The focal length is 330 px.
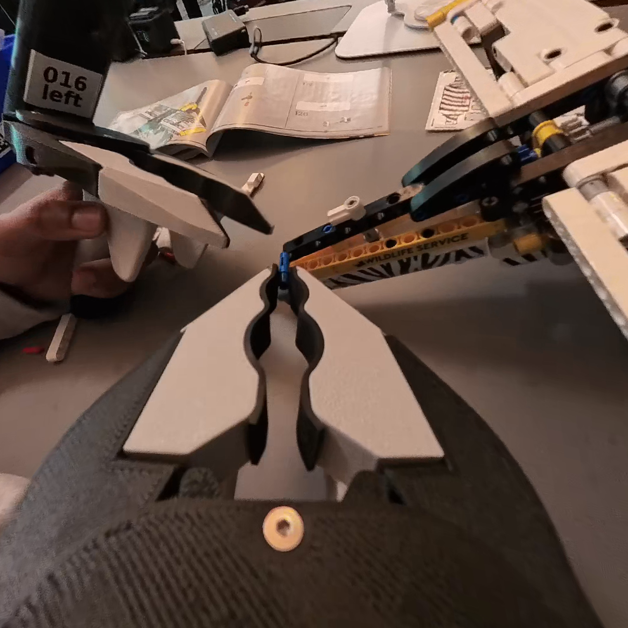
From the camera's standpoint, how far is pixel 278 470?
0.16 m

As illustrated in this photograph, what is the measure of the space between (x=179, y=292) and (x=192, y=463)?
19.5 cm

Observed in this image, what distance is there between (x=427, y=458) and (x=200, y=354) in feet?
0.19

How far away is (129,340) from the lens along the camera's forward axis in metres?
0.22

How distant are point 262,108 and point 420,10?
24.9 cm

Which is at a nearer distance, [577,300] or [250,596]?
[250,596]

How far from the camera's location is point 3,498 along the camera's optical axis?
153 mm

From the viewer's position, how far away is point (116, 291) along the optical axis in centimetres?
22.1

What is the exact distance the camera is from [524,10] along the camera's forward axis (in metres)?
0.16

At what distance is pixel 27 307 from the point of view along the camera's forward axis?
21.8 cm

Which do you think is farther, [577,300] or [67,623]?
[577,300]

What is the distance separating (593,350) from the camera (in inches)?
6.65

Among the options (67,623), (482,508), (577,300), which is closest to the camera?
(67,623)

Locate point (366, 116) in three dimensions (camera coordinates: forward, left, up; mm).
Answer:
(312, -47, 189)

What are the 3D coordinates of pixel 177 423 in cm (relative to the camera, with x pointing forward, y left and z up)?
(6.8, 2.9, -2.3)

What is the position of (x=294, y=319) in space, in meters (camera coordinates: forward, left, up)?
(0.206, 0.014, -0.002)

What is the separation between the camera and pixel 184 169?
184mm

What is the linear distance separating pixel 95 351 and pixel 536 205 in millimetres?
261

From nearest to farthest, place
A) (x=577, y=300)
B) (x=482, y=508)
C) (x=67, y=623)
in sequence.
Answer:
(x=67, y=623) < (x=482, y=508) < (x=577, y=300)

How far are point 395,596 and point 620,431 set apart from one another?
154 mm

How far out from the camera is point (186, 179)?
18.3 centimetres
